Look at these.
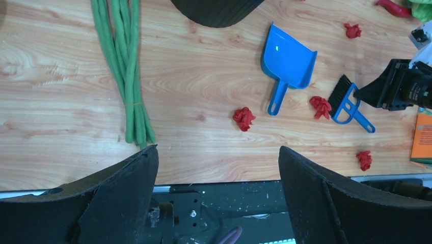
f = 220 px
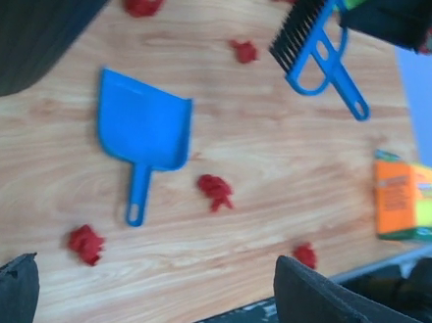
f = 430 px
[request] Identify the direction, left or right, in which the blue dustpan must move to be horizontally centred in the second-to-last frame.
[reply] Left
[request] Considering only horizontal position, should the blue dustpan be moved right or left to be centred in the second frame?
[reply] Right
